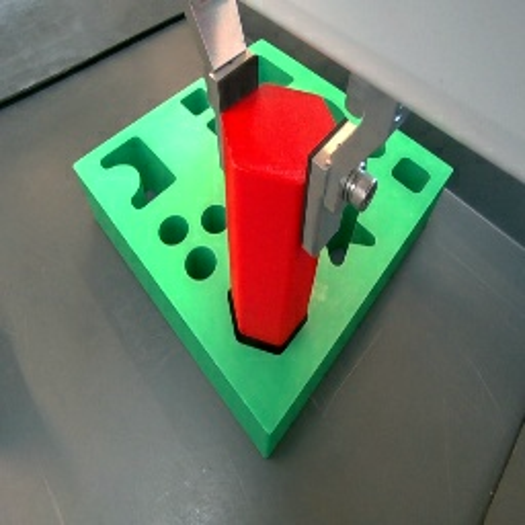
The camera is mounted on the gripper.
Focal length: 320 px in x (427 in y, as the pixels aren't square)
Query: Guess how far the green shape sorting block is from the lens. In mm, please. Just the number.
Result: 309
